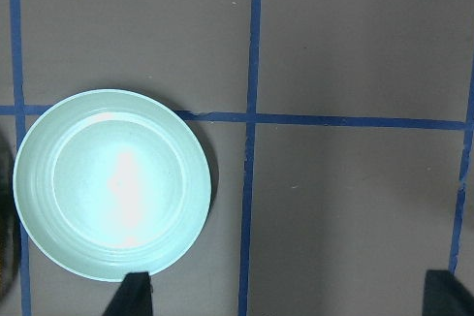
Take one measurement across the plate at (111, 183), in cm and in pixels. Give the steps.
Actual span ~ 19.4 cm
Edges: (16, 204), (207, 165)
Span in pixels = sqrt((207 - 16)**2 + (204 - 165)**2) = 195 px
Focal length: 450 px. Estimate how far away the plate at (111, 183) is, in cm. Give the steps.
Distance from the camera = focal length * actual span / span in pixels = 450 * 19.4 / 195 = 44.8 cm
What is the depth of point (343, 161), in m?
0.488
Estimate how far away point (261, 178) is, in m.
0.486
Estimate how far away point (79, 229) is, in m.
0.476
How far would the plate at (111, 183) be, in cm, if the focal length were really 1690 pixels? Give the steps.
Distance from the camera = focal length * actual span / span in pixels = 1690 * 19.4 / 195 = 168.1 cm
